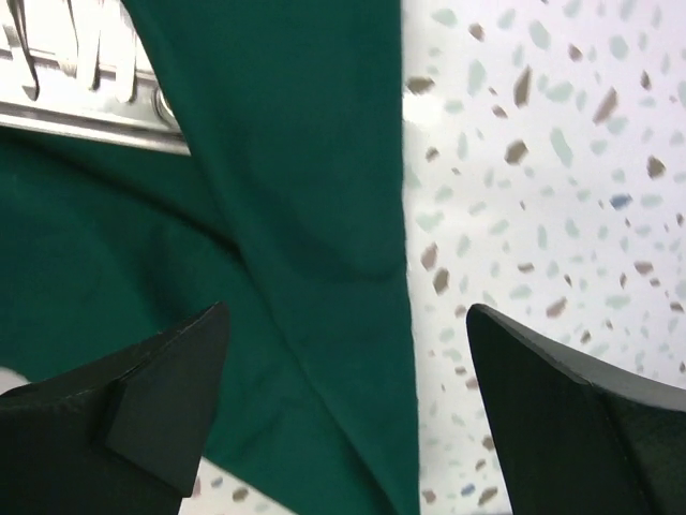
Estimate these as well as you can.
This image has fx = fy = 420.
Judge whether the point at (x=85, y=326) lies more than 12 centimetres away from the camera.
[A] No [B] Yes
B
